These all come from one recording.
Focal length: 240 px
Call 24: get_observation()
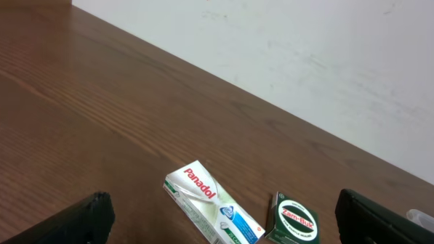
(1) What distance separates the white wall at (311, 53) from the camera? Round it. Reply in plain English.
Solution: Looks like 52 centimeters.
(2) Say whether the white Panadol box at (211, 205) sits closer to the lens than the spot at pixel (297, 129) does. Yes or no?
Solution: yes
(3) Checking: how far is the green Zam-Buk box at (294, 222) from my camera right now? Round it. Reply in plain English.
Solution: Roughly 29 centimeters.
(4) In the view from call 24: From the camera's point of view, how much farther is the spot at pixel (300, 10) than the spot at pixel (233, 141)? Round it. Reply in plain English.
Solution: 7 centimeters.
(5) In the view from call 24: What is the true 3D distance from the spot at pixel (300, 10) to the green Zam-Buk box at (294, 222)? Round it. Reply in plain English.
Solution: Somewhere around 42 centimeters.
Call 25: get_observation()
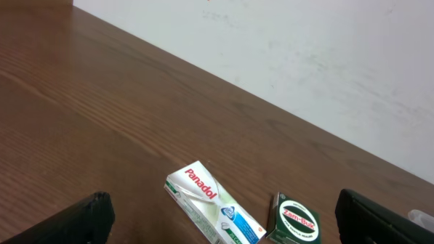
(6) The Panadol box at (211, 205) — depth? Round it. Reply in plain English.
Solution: 26 centimeters from the camera.
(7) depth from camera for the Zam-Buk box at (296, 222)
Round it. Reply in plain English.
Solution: Close to 29 centimeters.
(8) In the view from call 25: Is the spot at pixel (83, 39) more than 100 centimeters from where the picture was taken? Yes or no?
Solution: no
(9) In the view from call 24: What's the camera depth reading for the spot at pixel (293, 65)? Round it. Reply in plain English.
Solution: Roughly 55 centimeters from the viewpoint.
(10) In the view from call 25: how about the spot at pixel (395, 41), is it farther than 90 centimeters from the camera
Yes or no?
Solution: no
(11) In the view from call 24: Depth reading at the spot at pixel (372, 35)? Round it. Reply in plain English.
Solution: It's about 47 centimeters away.
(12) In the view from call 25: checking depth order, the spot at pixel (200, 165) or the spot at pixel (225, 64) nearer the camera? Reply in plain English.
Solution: The closer one is the spot at pixel (200, 165).
